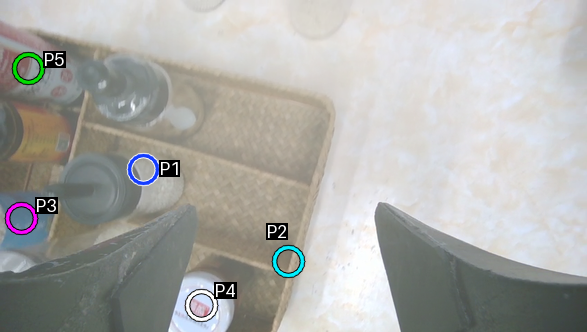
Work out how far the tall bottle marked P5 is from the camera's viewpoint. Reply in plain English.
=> Relative to the camera, the tall bottle marked P5 sits at a depth of 27.1 centimeters.
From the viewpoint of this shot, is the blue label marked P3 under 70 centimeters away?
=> yes
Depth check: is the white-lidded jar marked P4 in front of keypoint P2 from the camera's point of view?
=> yes
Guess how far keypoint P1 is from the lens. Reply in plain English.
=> The picture puts keypoint P1 at a depth of 27.6 centimeters.
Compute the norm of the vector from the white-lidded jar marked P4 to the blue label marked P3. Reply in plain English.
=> distance from the white-lidded jar marked P4 to the blue label marked P3 is roughly 20.3 centimeters
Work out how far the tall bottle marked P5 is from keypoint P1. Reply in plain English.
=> The distance of the tall bottle marked P5 from keypoint P1 is about 14.0 centimeters.
